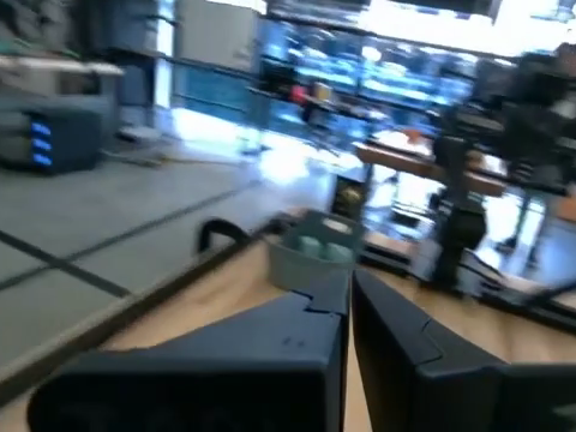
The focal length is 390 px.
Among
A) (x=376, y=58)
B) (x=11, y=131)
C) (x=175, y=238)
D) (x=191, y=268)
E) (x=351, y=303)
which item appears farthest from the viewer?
(x=376, y=58)

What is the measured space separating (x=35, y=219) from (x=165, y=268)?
940mm

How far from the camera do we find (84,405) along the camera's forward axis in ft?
0.12

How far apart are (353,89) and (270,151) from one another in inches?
50.20

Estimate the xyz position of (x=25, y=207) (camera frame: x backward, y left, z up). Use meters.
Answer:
(-2.581, 1.672, 0.057)

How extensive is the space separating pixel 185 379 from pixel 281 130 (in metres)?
4.94

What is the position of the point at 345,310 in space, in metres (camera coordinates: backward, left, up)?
(-0.078, -0.012, -0.019)

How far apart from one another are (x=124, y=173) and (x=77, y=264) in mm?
1561

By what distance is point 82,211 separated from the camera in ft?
8.69

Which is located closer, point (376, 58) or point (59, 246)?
point (59, 246)

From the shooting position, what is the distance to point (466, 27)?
13.573ft

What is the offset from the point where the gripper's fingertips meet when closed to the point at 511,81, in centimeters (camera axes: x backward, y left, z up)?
(-40.9, -29.3, 20.7)

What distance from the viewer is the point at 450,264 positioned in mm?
707

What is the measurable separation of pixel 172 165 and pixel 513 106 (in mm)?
3729

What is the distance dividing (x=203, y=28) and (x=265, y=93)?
47.30 inches

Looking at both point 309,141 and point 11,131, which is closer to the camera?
point 11,131

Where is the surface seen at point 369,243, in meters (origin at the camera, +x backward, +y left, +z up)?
(-0.828, -0.175, -0.058)

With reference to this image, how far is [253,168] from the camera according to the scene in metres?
4.29

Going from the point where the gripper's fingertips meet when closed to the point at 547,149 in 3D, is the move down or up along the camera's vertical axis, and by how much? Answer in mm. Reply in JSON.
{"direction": "up", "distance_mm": 98}

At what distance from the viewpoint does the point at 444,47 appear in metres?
4.09

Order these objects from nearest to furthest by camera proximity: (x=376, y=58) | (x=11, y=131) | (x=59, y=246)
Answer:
(x=59, y=246) < (x=11, y=131) < (x=376, y=58)

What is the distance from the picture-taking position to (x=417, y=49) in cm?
414.2

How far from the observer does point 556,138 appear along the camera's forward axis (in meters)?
0.46

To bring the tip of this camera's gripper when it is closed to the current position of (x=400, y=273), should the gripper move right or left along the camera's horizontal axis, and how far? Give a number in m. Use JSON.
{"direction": "right", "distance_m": 0.202}

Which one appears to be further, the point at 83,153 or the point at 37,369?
the point at 83,153

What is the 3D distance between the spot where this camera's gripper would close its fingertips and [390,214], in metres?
2.98

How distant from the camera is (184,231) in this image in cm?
265.3
